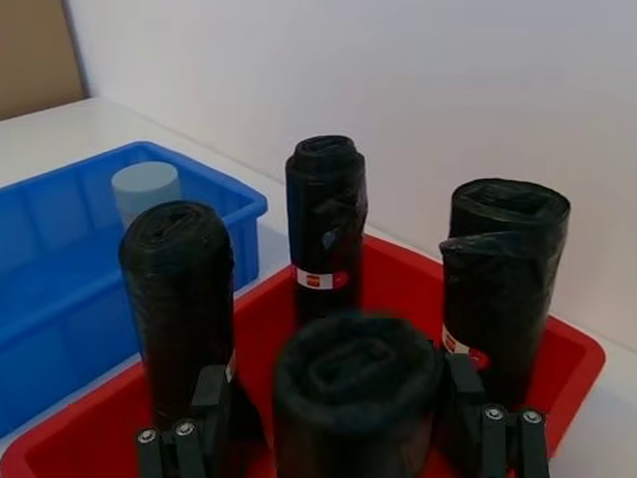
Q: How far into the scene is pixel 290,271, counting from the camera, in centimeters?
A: That's 32.9 centimeters.
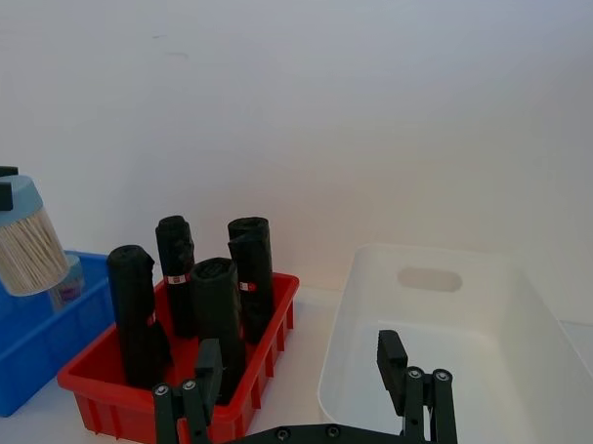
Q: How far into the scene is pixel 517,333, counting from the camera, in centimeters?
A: That's 42.1 centimeters.
